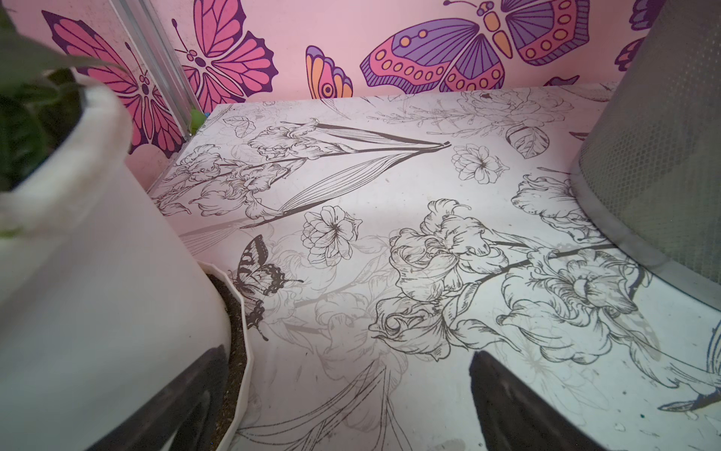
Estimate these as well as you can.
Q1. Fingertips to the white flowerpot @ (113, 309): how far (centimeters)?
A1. 8.1 centimeters in a straight line.

